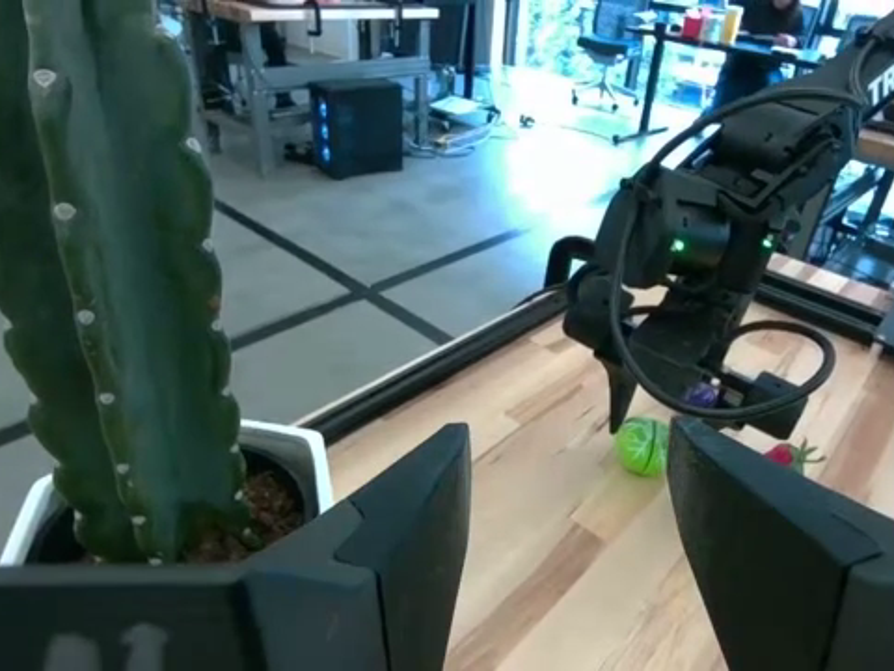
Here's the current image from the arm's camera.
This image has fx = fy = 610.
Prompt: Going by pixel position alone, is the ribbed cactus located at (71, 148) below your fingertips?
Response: No.

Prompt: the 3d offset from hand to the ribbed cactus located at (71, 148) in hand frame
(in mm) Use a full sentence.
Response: Expressed in the hand's own frame, the displacement to the ribbed cactus located at (71, 148) is 127 millimeters left, 50 millimeters up and 69 millimeters forward.

